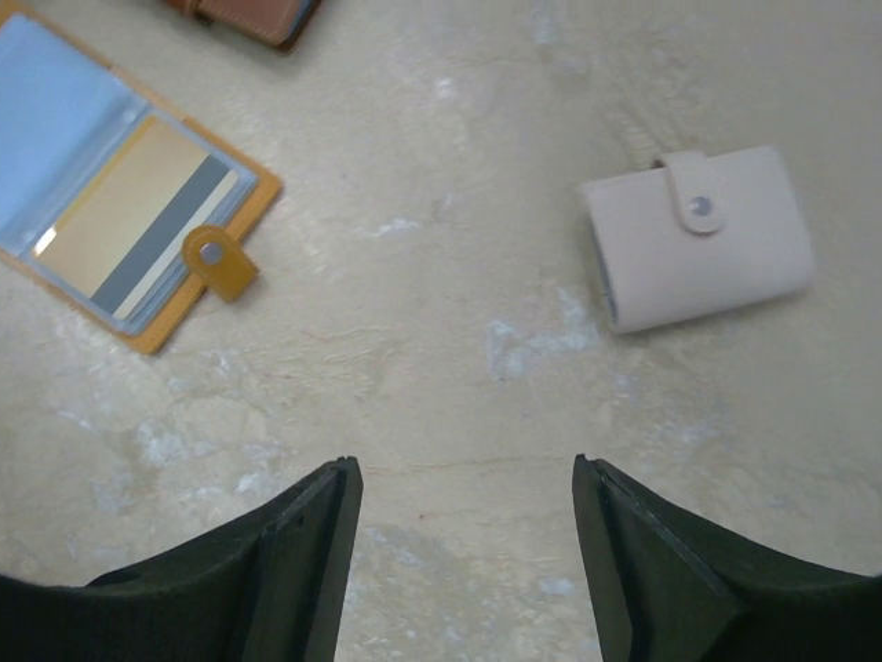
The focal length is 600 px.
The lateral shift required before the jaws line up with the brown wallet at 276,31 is 8.9cm left.
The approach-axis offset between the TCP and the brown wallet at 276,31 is 22.2cm.
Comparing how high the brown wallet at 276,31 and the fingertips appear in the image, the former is higher.
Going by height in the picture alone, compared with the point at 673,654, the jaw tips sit higher.
